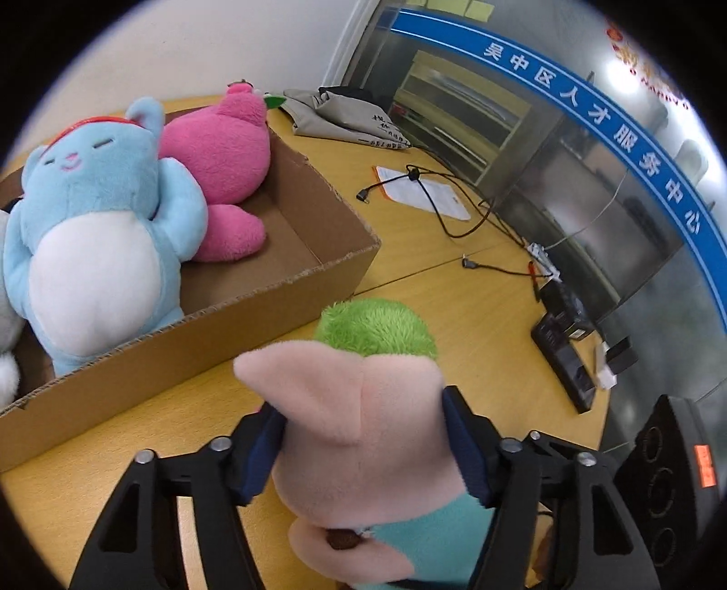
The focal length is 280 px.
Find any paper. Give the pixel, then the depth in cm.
(441, 199), 50.7 cm
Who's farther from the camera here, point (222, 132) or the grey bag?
the grey bag
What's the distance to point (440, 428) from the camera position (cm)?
10.1 cm
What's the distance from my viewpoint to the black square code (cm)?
I don't see a black square code.
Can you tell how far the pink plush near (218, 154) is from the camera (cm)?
20.2 cm
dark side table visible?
no
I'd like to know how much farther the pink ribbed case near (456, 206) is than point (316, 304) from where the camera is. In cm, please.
I don't see the pink ribbed case anywhere in the frame.
